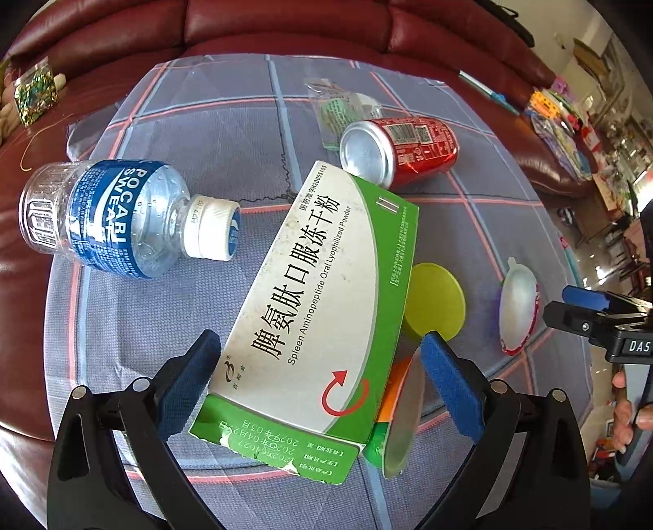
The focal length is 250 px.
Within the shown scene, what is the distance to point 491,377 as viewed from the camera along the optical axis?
0.473ft

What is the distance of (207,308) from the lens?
130 millimetres

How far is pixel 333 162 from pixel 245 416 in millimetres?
189

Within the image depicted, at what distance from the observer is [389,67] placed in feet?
1.873

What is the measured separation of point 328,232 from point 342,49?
2.407 ft

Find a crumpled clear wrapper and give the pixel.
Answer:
(338, 106)

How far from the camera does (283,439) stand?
0.082m

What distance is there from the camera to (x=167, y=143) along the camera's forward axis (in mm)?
175

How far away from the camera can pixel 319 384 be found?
0.308 feet

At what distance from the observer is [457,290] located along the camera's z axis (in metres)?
0.157

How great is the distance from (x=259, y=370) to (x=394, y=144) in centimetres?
14.9

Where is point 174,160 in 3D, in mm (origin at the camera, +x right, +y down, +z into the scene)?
(-118, -86, 169)

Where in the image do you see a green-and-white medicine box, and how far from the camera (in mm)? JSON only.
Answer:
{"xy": [318, 306], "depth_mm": 108}

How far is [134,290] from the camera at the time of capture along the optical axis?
12.3 cm

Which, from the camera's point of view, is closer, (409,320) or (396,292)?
(396,292)

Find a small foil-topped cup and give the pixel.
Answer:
[402, 427]

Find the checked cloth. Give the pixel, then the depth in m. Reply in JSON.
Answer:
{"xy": [253, 135], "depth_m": 0.195}

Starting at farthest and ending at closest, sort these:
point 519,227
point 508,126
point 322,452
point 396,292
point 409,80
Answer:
point 508,126
point 409,80
point 519,227
point 396,292
point 322,452

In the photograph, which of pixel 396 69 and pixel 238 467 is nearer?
pixel 238 467

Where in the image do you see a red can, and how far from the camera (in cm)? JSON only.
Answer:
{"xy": [403, 148], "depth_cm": 14.9}

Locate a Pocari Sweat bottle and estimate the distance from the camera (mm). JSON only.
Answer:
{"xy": [118, 215], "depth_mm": 80}

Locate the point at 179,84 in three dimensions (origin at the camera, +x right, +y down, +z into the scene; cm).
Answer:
(-17.9, -23.3, 22.4)

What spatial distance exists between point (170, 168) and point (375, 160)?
4.90 inches
